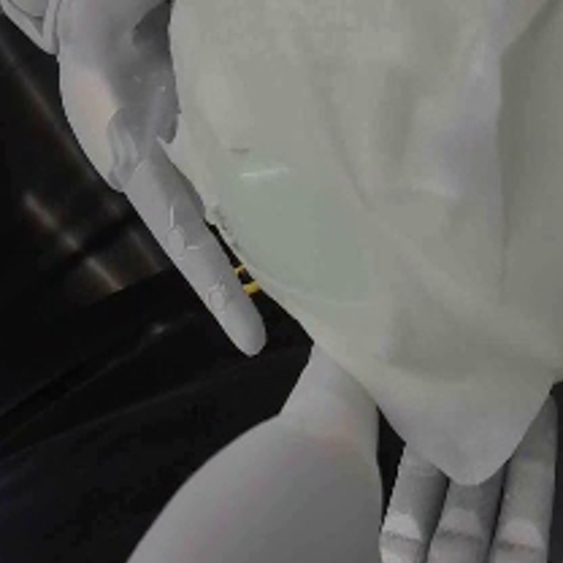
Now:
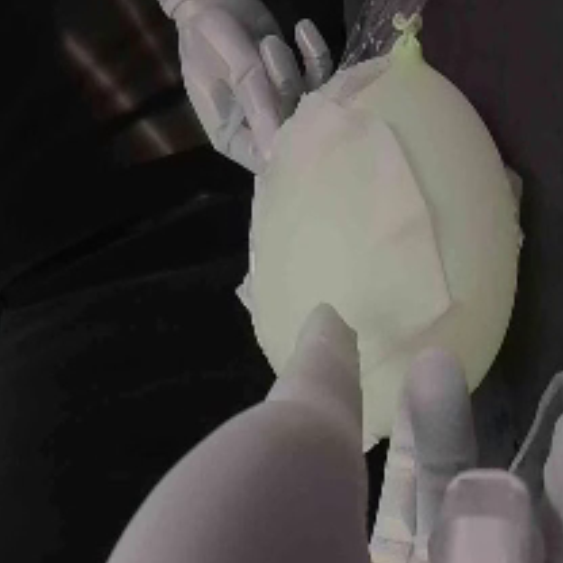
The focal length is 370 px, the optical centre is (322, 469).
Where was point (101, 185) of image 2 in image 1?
[61, 323]
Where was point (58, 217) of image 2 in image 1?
[20, 363]
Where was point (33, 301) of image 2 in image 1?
[2, 457]
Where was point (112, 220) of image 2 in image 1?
[76, 361]
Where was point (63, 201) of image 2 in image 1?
[24, 345]
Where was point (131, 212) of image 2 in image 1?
[94, 350]
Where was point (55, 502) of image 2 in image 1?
out of view
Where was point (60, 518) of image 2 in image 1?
out of view
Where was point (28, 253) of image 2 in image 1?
out of view
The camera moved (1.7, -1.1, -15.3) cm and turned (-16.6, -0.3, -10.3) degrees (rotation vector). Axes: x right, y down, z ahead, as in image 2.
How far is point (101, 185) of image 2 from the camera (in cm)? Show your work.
Match in image 1: (61, 323)
Lens distortion: too large to triangulate
Estimated depth: about 92.9 cm
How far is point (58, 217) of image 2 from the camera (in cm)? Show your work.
Match in image 1: (20, 363)
Lens distortion: too large to triangulate
Estimated depth: about 96.1 cm
